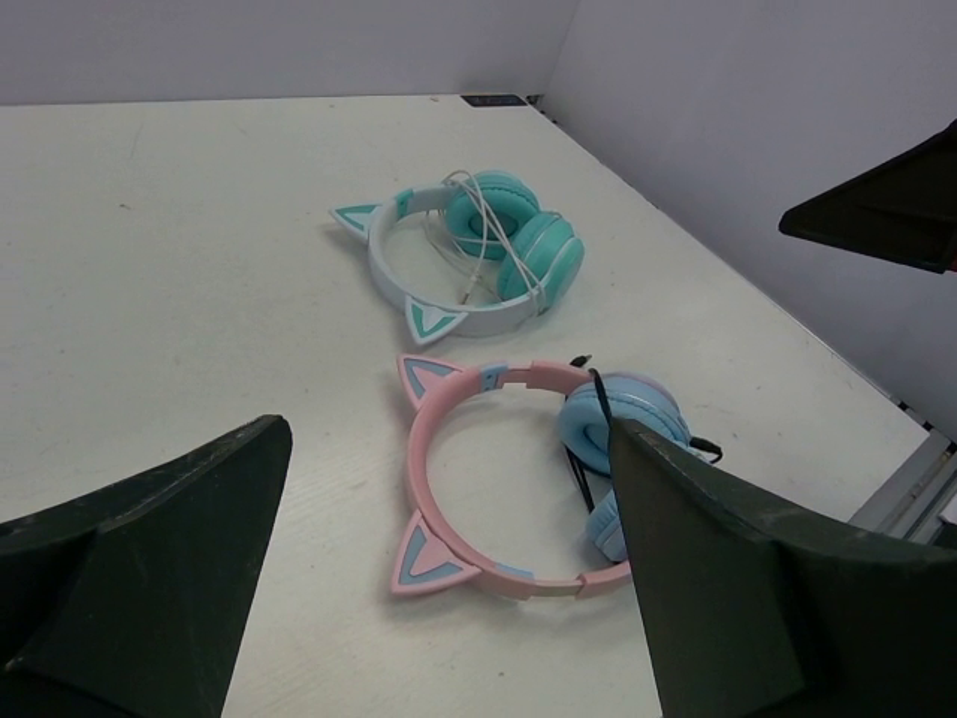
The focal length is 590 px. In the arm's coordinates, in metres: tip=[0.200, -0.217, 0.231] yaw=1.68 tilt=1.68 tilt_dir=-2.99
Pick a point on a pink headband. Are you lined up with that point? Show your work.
Pink headband: pixel (437, 560)
Where the gripper would land if lowered straight down: (331, 693)
Gap right in the picture ≈ 0.045 m
Gap up in the picture ≈ 0.067 m
Picture right, in the arm's axes = (cos(yaw), sin(yaw)) = (cos(1.68), sin(1.68)) = (-0.109, 0.994)
Picture up, in the arm's axes = (-sin(yaw), cos(yaw)) = (-0.994, -0.109)
Move = gap right × picture right + gap up × picture up = 0.045 × (-0.109, 0.994) + 0.067 × (-0.994, -0.109) = (-0.072, 0.037) m
Target = tip + move = (0.200, -0.217) + (-0.072, 0.037) = (0.128, -0.180) m
Length of the move = √((-0.072)² + 0.037²) = 0.081 m
Lined up (within 0.02 m)? 0.081 ≥ 0.02, so no
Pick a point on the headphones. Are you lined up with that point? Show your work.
Headphones: pixel (497, 223)
Where the gripper would land if lowered straight down: (331, 693)
Gap right in the picture ≈ 0.069 m
Gap up in the picture ≈ 0.358 m
Picture right, in the arm's axes = (cos(yaw), sin(yaw)) = (cos(1.68), sin(1.68)) = (-0.109, 0.994)
Picture up, in the arm's axes = (-sin(yaw), cos(yaw)) = (-0.994, -0.109)
Move = gap right × picture right + gap up × picture up = 0.069 × (-0.109, 0.994) + 0.358 × (-0.994, -0.109) = (-0.363, 0.030) m
Target = tip + move = (0.200, -0.217) + (-0.363, 0.030) = (-0.163, -0.187) m
Length of the move = √((-0.363)² + 0.030²) = 0.364 m
Lined up (within 0.02 m)? 0.364 ≥ 0.02, so no
